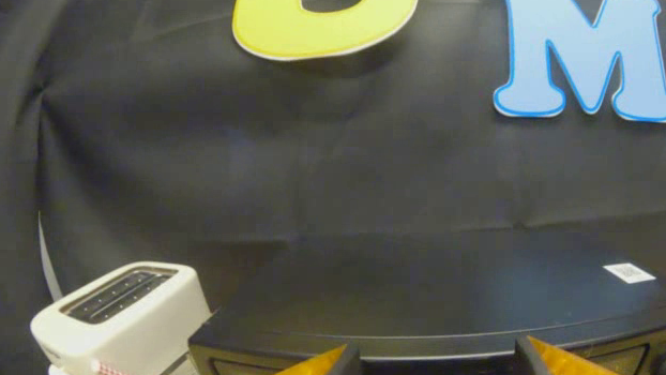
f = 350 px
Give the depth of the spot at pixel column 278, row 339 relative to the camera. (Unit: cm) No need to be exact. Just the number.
19

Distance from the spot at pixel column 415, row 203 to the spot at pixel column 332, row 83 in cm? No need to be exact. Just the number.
23

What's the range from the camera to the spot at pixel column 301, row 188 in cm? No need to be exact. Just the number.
50

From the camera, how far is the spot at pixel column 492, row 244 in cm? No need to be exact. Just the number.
33

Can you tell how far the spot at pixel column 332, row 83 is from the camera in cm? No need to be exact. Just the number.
48

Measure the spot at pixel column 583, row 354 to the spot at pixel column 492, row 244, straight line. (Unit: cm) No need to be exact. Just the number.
21

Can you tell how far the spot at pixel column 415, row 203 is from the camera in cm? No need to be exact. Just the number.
48

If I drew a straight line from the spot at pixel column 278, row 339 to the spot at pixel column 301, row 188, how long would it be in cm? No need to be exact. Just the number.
33

